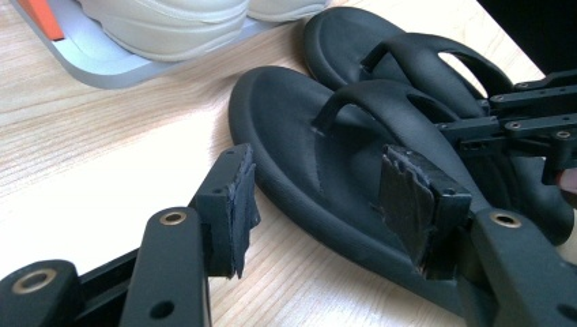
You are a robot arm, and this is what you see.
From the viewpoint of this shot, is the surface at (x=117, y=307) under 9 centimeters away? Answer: yep
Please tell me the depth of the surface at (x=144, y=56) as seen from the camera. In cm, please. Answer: That's 16.8 centimeters.
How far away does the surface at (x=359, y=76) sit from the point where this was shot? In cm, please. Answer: 23.0 centimeters.
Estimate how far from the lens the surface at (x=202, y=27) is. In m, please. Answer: Looks like 0.156 meters.
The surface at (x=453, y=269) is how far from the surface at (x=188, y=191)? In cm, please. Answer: My estimate is 12.9 centimeters.
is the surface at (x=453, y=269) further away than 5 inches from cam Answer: nope
